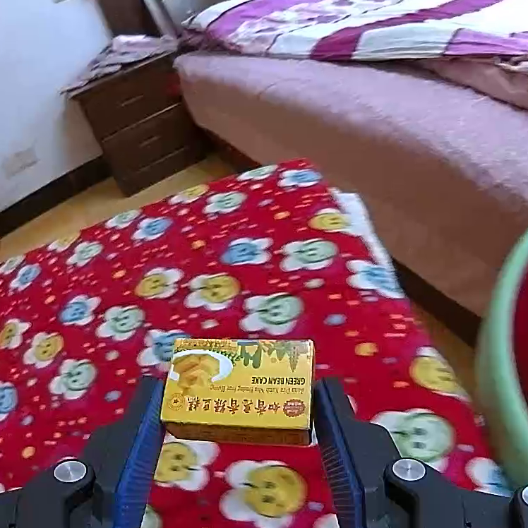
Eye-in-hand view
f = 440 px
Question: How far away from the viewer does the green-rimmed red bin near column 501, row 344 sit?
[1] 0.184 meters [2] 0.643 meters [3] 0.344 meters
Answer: 1

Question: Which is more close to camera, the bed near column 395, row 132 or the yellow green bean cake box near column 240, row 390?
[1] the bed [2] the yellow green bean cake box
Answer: 2

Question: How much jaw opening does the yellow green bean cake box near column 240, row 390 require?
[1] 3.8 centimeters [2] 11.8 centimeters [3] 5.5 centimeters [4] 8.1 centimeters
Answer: 1

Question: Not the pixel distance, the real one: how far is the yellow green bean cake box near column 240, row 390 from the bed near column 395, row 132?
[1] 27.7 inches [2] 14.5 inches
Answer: 1

